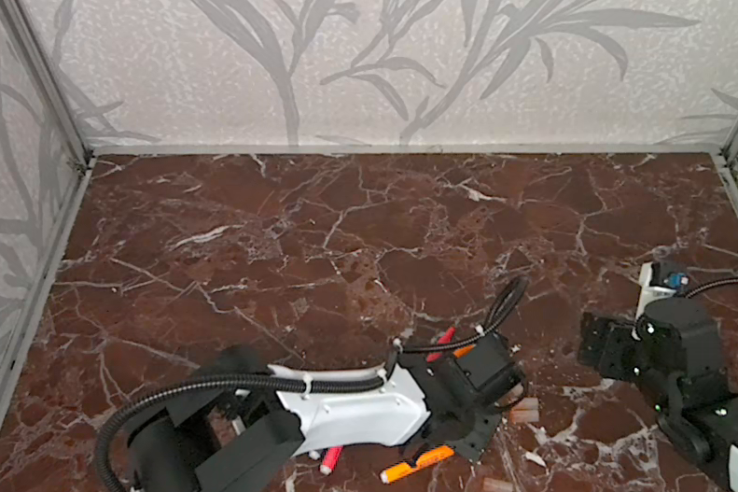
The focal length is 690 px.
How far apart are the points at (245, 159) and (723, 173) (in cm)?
86.2
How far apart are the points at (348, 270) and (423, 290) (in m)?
0.122
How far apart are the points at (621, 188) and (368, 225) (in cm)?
44.8
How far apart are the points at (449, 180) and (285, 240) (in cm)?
30.4
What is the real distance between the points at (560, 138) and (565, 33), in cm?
23.0
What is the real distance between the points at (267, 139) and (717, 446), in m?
0.897
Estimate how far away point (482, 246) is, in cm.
110.9
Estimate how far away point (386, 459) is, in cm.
88.4
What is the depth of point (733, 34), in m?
1.104
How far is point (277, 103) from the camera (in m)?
1.204
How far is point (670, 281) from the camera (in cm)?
76.0
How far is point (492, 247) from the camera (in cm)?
110.9
